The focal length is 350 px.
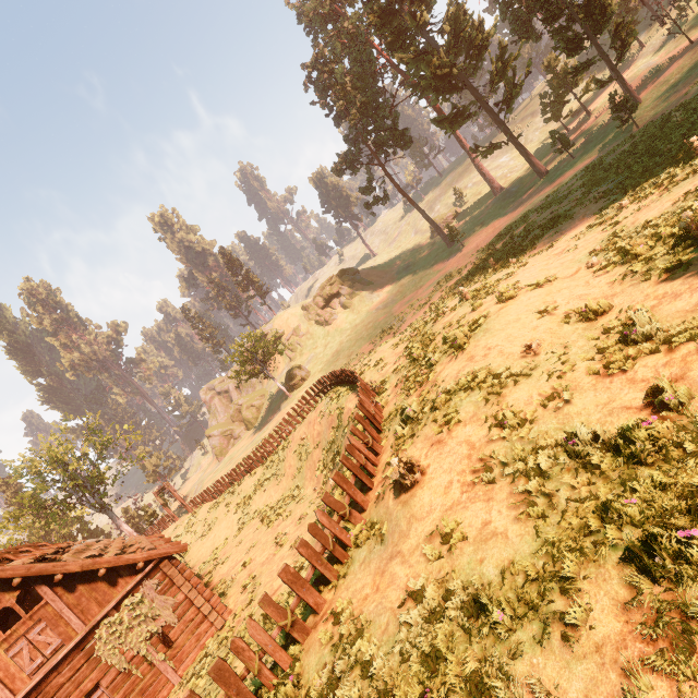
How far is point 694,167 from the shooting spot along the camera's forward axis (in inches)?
493

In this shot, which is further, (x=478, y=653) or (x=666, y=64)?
(x=666, y=64)

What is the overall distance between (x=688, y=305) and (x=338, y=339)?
44343 mm

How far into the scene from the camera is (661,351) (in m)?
6.26

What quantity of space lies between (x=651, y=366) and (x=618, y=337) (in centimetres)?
144

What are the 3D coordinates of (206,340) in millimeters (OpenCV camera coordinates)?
(-29847, -1715, 73188)

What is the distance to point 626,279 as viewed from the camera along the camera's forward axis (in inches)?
365

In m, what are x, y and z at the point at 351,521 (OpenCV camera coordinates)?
(0.07, 4.23, 8.53)

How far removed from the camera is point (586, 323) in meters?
8.62

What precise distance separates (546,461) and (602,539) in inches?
58.1

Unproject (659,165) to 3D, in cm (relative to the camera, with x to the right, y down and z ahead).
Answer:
(1406, -833, 1581)

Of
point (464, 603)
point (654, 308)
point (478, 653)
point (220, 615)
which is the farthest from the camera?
point (220, 615)

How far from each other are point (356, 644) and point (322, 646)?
40.2 inches

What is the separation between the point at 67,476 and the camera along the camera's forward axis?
33.4 metres

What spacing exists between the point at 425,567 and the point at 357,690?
1.92 metres

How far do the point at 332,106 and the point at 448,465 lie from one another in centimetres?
5177

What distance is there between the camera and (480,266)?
27.6 meters

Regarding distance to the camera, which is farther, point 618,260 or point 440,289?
point 440,289

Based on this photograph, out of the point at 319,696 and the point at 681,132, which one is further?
the point at 681,132

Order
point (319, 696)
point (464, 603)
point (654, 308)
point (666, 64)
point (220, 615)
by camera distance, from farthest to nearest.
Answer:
1. point (666, 64)
2. point (220, 615)
3. point (654, 308)
4. point (319, 696)
5. point (464, 603)

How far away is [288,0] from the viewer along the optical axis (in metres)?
49.3

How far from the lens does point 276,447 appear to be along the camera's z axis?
88.9ft

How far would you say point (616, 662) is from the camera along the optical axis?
349 centimetres
